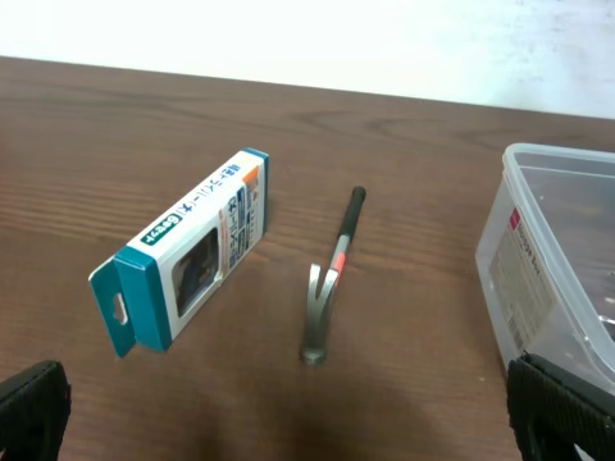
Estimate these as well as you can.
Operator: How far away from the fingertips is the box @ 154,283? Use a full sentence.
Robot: From the end effector fingertips to the box @ 154,283 it is 15 cm.
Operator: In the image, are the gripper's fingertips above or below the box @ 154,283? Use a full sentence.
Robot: The gripper's fingertips appear below the box @ 154,283 in the image.
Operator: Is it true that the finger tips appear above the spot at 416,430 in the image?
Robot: Yes.
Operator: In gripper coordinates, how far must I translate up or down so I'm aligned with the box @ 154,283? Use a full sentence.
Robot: The gripper's vertical error to the box @ 154,283, expressed in its own frame, is 5 cm down.
